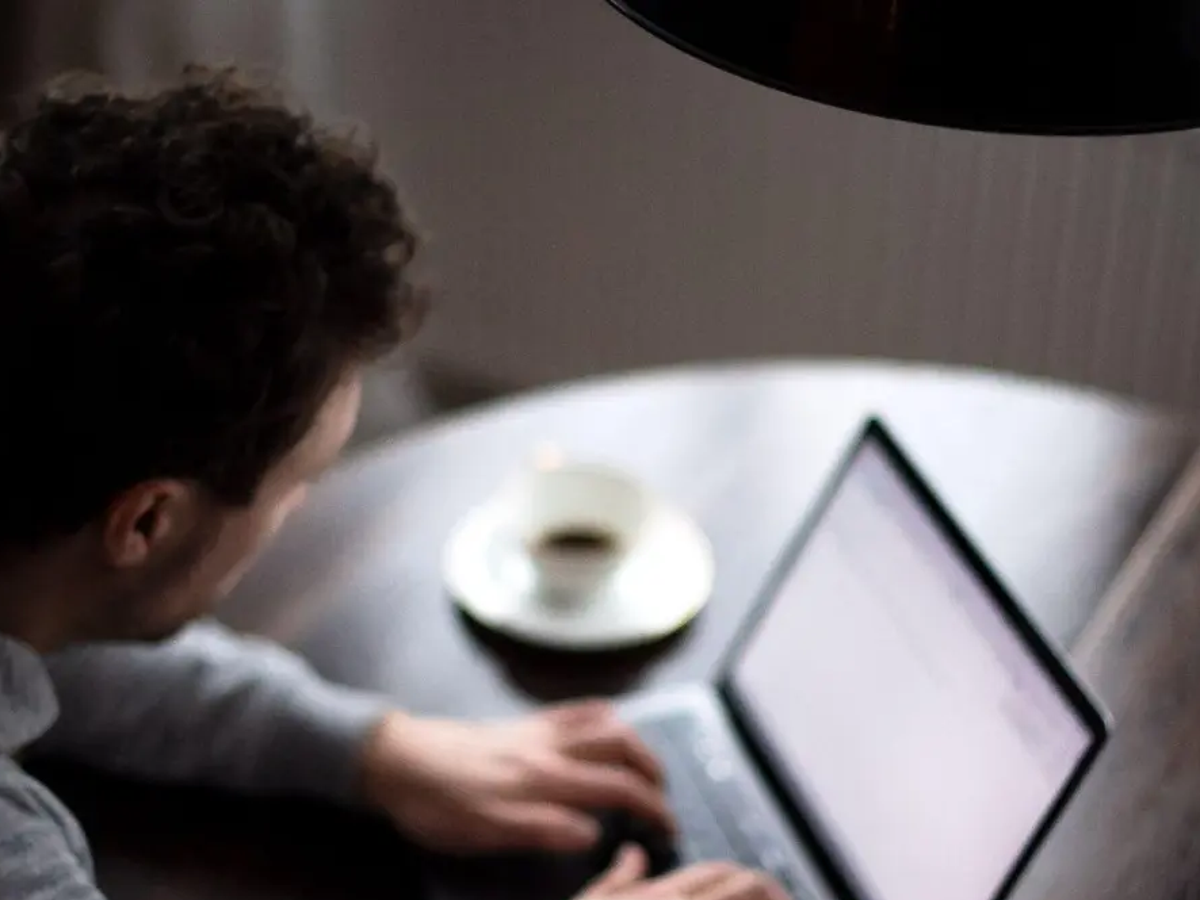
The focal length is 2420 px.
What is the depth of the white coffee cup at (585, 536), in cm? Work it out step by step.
Edge pixels: (574, 461), (574, 609)
True size: about 9.3 cm
Size in the image = 609 - 461 = 148 px
Depth = focal length * true size / size in the image = 2420 * 9.3 / 148 = 152.1 cm
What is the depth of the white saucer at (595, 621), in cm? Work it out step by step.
Edge pixels: (442, 580), (715, 575)
True size: about 17.1 cm
Size in the image = sqrt((715 - 442)^2 + (580 - 575)^2) = 273 px
Depth = focal length * true size / size in the image = 2420 * 17.1 / 273 = 151.6 cm
